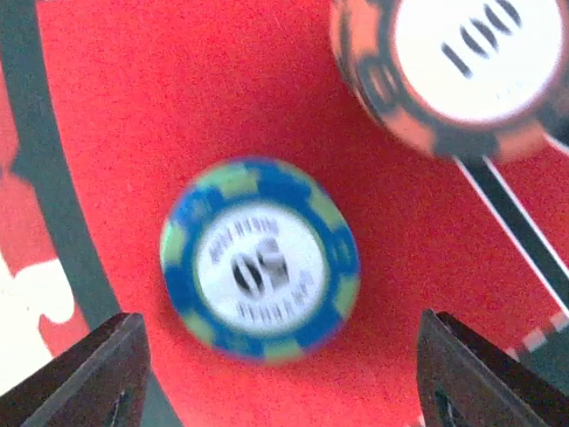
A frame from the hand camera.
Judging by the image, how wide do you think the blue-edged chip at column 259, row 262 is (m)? Probably around 0.039 m.
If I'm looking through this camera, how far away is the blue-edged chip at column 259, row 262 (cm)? That's 9.2 cm.
